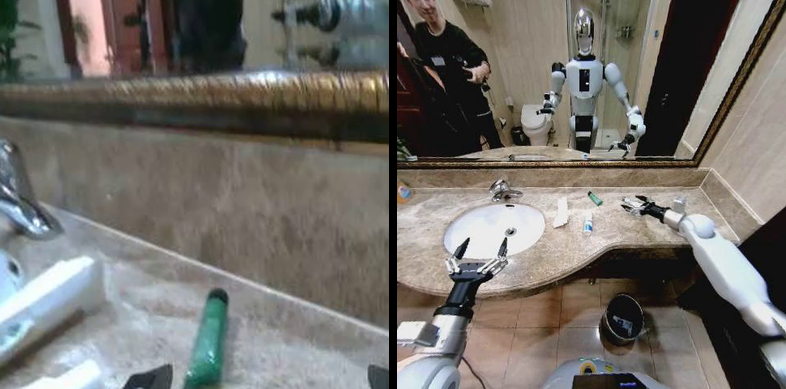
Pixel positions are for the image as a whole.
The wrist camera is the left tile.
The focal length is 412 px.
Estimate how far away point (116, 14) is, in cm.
240.6
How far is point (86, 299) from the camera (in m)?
0.452
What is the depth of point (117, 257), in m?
0.579
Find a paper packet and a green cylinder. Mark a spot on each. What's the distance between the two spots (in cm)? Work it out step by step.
Paper packet: at (13, 325), depth ≈ 38.2 cm
Green cylinder: at (209, 339), depth ≈ 36.7 cm
Gap across the image ≈ 18.5 cm
Depth gap = 38.2 − 36.7 = 1.5 cm
Total distance = √(gap across the image² + depth gap²) = √(18.5² + 1.5²) = 18.6 cm
